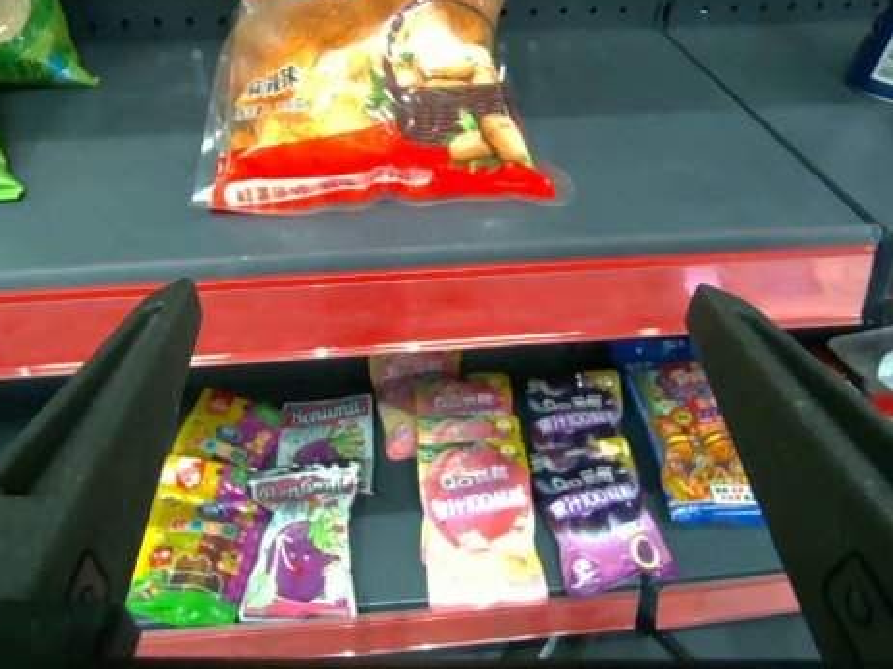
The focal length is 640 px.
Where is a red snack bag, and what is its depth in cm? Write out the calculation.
Position in the image: (359, 116)
Endpoints: (215, 94), (504, 94)
Span in pixels = 504 - 215 = 289 px
Real span ≈ 15.1 cm
Distance = focal length * real span / span in pixels = 640 * 15.1 / 289 = 33.4 cm
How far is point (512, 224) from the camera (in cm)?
31.7
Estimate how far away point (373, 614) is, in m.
0.598
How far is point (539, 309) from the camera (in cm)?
30.5
